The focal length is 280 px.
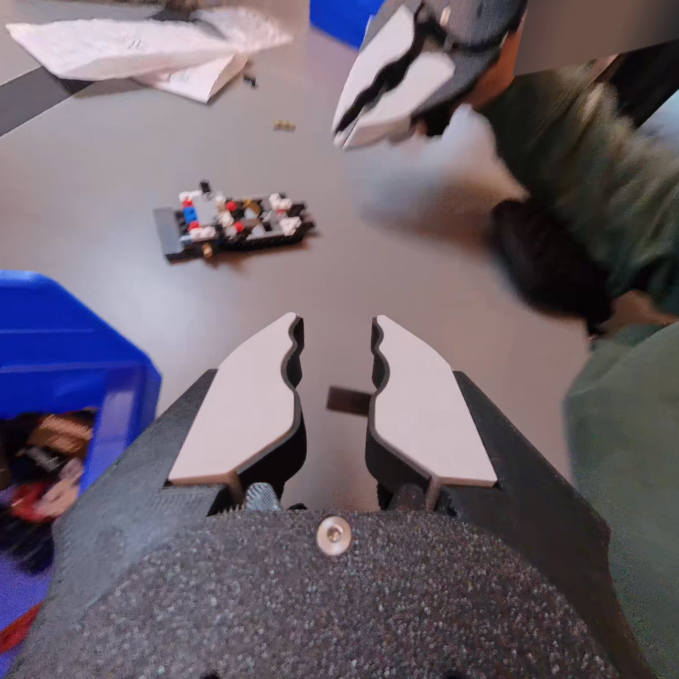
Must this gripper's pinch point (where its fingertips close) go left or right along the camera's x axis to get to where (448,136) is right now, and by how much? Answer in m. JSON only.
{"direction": "right", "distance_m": 0.163}

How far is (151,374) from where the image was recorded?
5.42 inches

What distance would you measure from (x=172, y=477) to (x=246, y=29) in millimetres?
611

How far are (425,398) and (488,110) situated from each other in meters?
0.344

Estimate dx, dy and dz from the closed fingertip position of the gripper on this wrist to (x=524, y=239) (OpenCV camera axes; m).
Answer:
(0.196, -0.095, 0.156)

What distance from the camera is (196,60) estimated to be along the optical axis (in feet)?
1.073

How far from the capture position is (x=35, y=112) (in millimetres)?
256

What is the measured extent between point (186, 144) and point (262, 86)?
0.165 m

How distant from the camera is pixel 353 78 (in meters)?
0.226

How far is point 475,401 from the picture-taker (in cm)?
8.2

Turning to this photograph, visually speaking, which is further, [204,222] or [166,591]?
[204,222]

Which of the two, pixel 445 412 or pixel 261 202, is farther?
pixel 261 202

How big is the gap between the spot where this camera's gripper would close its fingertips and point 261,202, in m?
0.174

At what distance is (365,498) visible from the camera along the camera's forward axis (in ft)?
0.578

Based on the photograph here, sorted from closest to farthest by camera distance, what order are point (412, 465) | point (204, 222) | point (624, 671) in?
point (624, 671), point (412, 465), point (204, 222)

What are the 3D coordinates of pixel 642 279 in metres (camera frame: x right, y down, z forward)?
(0.314, -0.062, 0.296)

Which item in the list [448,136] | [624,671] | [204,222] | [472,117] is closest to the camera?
[624,671]

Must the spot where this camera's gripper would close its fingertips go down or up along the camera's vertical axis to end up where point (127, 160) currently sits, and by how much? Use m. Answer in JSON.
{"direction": "up", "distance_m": 0.153}

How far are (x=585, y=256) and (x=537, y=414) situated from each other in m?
0.202

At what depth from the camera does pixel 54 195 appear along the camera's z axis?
0.222 m

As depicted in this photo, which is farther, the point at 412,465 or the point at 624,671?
the point at 412,465

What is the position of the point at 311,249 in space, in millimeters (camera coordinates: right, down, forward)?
(-25, -82, 261)

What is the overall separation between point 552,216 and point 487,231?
73mm

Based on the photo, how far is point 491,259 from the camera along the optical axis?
1.035ft

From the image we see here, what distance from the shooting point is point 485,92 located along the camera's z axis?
0.252m

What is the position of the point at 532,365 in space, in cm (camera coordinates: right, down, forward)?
(17.5, 2.4, 25.8)

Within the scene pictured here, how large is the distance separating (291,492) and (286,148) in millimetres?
341
